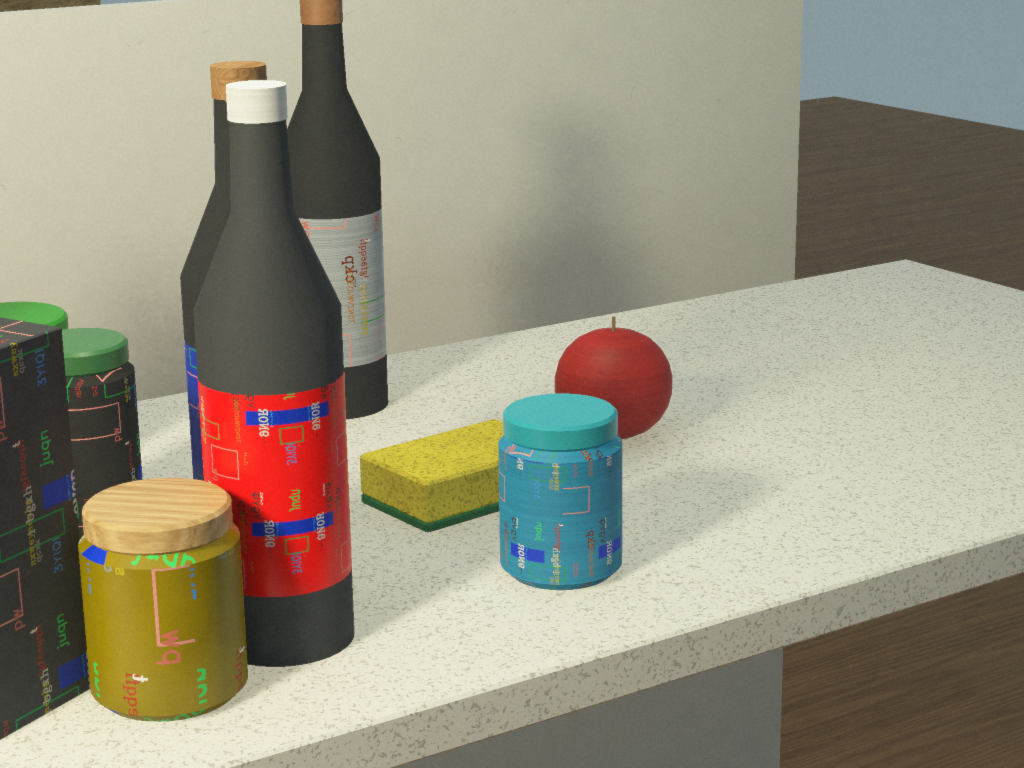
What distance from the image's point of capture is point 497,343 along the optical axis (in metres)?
1.608

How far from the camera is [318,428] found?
99.2 centimetres

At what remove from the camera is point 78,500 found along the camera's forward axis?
3.852ft

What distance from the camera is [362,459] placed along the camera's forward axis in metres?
1.241

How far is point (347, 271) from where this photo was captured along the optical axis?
1.387 m

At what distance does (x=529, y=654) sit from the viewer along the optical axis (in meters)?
1.030

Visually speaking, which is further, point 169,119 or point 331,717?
point 169,119

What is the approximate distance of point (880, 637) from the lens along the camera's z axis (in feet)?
8.779

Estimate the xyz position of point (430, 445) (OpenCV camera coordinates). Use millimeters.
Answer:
(-53, 40, 1258)

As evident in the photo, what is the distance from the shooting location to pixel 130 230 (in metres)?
1.620

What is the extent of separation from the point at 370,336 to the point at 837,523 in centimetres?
38.8

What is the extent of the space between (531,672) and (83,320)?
2.424ft

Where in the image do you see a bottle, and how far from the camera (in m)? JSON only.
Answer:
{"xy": [276, 398], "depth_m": 0.977}

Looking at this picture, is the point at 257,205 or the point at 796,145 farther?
the point at 796,145

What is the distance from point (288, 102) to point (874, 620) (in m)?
1.397

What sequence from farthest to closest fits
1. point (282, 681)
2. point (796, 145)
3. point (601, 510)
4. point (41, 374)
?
1. point (796, 145)
2. point (601, 510)
3. point (282, 681)
4. point (41, 374)

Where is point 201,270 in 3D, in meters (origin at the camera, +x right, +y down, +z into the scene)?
(-0.168, -0.061, 1.045)

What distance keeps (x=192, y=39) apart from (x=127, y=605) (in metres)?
0.782
